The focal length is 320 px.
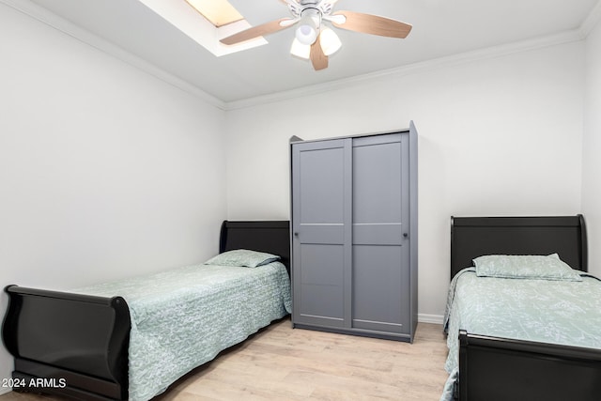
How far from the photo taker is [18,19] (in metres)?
2.15

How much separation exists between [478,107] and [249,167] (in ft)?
8.53

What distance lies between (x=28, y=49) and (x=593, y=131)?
4.21 metres

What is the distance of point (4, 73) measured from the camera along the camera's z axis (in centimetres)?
207

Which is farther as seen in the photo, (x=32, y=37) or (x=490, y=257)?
(x=490, y=257)

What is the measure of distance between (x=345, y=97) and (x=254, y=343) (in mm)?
2693

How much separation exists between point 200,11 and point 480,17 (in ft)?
7.41

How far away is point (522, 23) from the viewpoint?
260 centimetres

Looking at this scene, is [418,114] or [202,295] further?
[418,114]

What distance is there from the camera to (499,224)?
2.91 metres

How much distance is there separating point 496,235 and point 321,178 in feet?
5.44

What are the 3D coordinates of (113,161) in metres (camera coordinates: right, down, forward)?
(-1.59, -0.33, 2.75)

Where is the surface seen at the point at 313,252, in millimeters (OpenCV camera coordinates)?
(125, 510, 3193)

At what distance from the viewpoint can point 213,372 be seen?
7.66 ft

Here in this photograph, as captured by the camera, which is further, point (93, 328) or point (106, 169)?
point (106, 169)

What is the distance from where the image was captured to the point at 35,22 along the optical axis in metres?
2.24

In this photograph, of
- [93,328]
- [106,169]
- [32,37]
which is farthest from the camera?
[106,169]

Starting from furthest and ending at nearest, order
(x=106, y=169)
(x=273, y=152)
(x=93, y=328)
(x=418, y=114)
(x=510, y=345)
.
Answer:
1. (x=273, y=152)
2. (x=418, y=114)
3. (x=106, y=169)
4. (x=93, y=328)
5. (x=510, y=345)

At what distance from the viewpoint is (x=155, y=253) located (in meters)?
3.13

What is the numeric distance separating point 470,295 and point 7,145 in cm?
309

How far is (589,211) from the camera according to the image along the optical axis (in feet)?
8.48

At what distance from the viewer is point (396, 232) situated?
2.87m

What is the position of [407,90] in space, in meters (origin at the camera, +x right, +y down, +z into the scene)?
(1.10, -1.14, 3.35)
